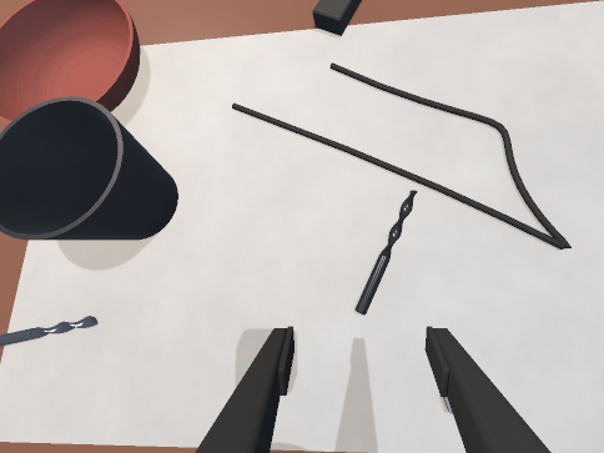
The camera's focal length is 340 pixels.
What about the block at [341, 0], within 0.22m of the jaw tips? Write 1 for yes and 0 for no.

0

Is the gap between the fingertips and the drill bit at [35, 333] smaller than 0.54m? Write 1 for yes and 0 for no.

1

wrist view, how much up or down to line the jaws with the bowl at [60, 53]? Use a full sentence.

In the tool frame, the up-or-down offset from the tool line to the bowl is 0.123m up.

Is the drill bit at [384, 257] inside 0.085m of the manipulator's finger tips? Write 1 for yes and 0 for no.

0

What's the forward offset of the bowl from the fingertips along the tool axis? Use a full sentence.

Along the tool axis, the bowl sits beyond the tool tip by 0.239m.

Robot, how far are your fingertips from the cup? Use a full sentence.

From the fingertips, the distance to the cup comes to 0.251m.

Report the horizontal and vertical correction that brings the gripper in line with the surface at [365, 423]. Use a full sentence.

You point straight at the surface at [365, 423] after moving 0.011m right and 0.121m down.

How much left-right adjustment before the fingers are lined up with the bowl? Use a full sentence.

In the left-right direction, the bowl is displaced from the claw by 0.274m left.

